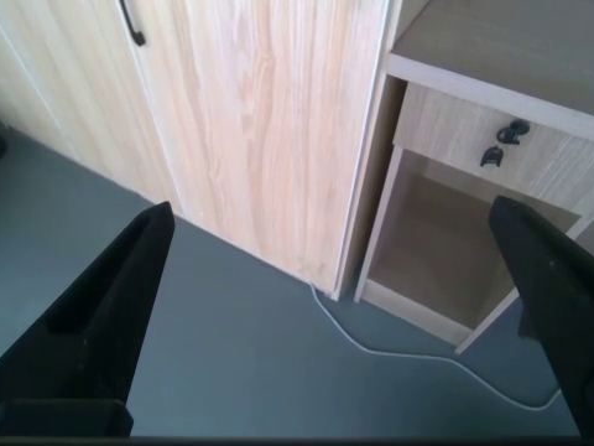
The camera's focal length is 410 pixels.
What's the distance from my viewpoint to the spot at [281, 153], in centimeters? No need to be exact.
70
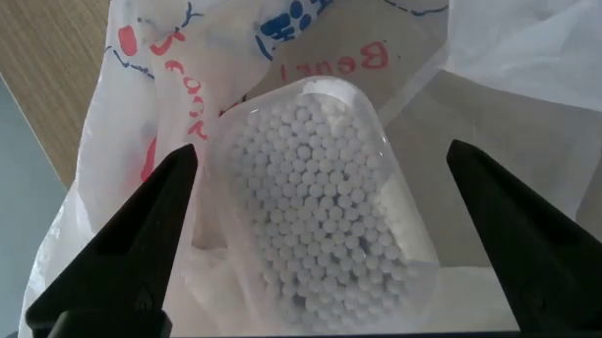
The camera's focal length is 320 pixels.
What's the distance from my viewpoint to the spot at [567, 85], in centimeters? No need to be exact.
13
